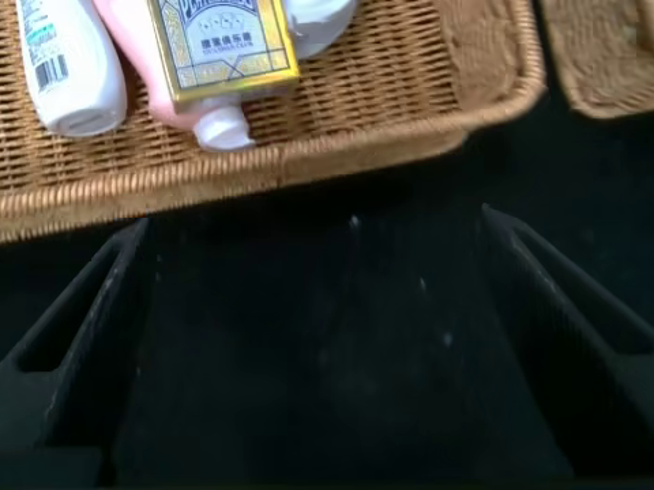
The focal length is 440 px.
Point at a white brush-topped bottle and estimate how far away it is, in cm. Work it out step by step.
Location: (74, 72)
Edges: (25, 72), (117, 57)
Apparent size = √((117 - 25)² + (72 - 57)²) = 93 px
True size ≈ 4.5 cm
Depth = focal length × true size / apparent size = 440 × 4.5 / 93 = 21.3 cm
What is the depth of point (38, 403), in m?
0.069
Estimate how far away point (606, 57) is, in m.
0.261
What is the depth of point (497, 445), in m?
0.260
